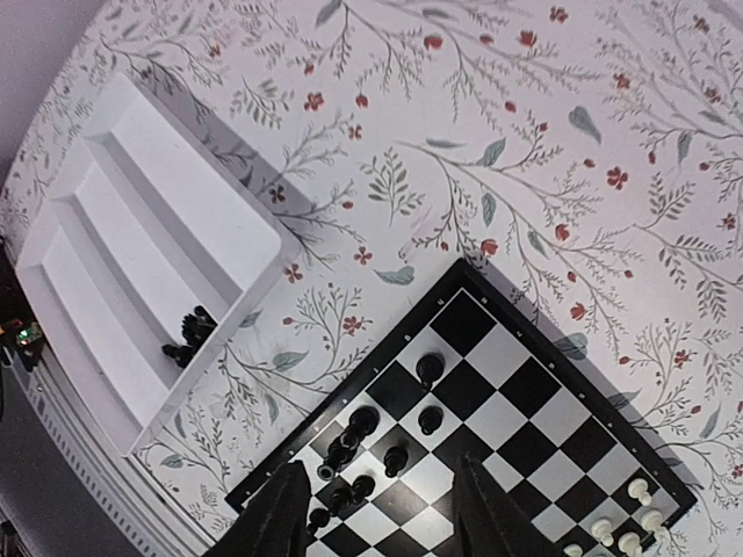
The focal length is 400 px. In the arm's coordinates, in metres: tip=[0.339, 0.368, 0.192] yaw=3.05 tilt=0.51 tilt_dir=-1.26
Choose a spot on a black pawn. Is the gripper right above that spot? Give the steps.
Black pawn: pixel (430, 368)
Spot straight below the gripper: (430, 363)
Offset right in the picture ≈ 0.000 m
Offset up in the picture ≈ -0.004 m
Picture right, in the arm's axes = (cos(yaw), sin(yaw)) = (cos(3.05), sin(3.05)) = (-0.996, 0.091)
Picture up, in the arm's axes = (-sin(yaw), cos(yaw)) = (-0.091, -0.996)
Move = offset right × picture right + offset up × picture up = 0.000 × (-0.996, 0.091) + (-0.004) × (-0.091, -0.996) = (0.000, 0.004) m
New position = tip + move = (0.339, 0.368) + (0.000, 0.004) = (0.339, 0.372) m
Distance to move = √(0.000² + 0.004²) = 0.004 m
Lined up (within 0.02 m)? 0.004 < 0.02, so yes
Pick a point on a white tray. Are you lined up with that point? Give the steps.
White tray: pixel (148, 232)
Spot straight below the gripper: (430, 363)
Offset right in the picture ≈ -0.235 m
Offset up in the picture ≈ 0.100 m
Picture right, in the arm's axes = (cos(yaw), sin(yaw)) = (cos(3.05), sin(3.05)) = (-0.996, 0.091)
Picture up, in the arm's axes = (-sin(yaw), cos(yaw)) = (-0.091, -0.996)
Move = offset right × picture right + offset up × picture up = -0.235 × (-0.996, 0.091) + 0.100 × (-0.091, -0.996) = (0.225, -0.121) m
New position = tip + move = (0.339, 0.368) + (0.225, -0.121) = (0.564, 0.247) m
Distance to move = √(0.225² + (-0.121)²) = 0.255 m
Lined up (within 0.02 m)? 0.255 ≥ 0.02, so no
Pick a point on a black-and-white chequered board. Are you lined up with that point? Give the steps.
Black-and-white chequered board: pixel (523, 411)
Spot straight below the gripper: (430, 363)
Offset right in the picture ≈ 0.063 m
Offset up in the picture ≈ -0.035 m
Picture right, in the arm's axes = (cos(yaw), sin(yaw)) = (cos(3.05), sin(3.05)) = (-0.996, 0.091)
Picture up, in the arm's axes = (-sin(yaw), cos(yaw)) = (-0.091, -0.996)
Move = offset right × picture right + offset up × picture up = 0.063 × (-0.996, 0.091) + (-0.035) × (-0.091, -0.996) = (-0.060, 0.041) m
New position = tip + move = (0.339, 0.368) + (-0.060, 0.041) = (0.279, 0.409) m
Distance to move = √((-0.060)² + 0.041²) = 0.073 m
Lined up (within 0.02 m)? 0.073 ≥ 0.02, so no
